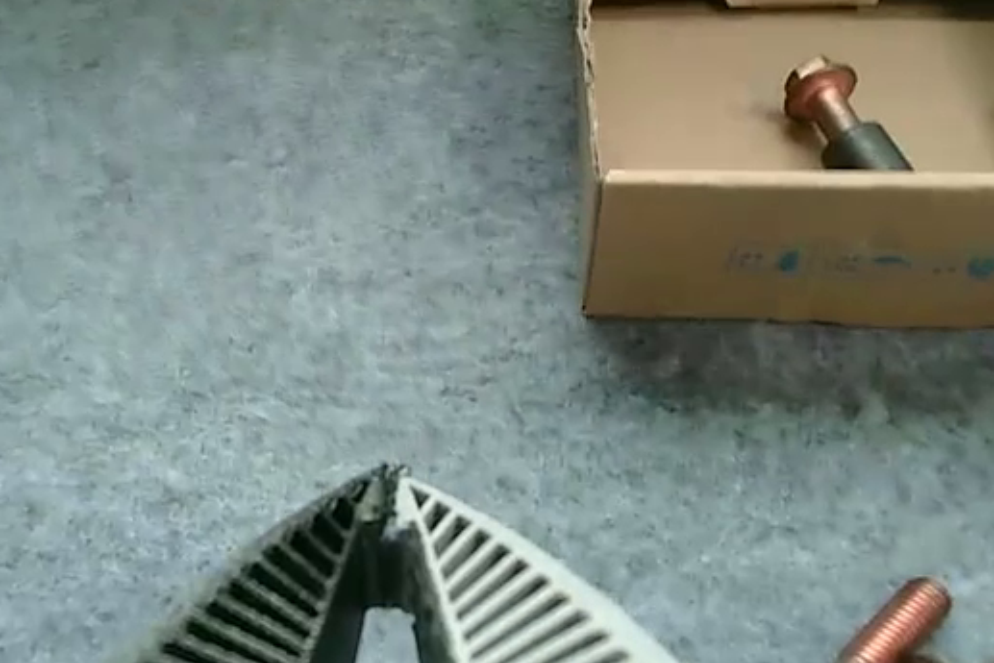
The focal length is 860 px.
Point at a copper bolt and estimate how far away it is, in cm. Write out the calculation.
Pixel: (818, 85)
Endpoints: (817, 56), (824, 139)
Apparent size = sqrt((824 - 817)**2 + (139 - 56)**2) = 83 px
Physical size ~ 2.5 cm
Depth = focal length * physical size / apparent size = 860 * 2.5 / 83 = 25.9 cm
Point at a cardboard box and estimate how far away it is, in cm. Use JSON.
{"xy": [716, 214], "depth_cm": 19.4}
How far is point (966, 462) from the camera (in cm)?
20.2
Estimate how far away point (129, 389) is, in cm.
23.0
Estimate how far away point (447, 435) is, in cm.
21.6
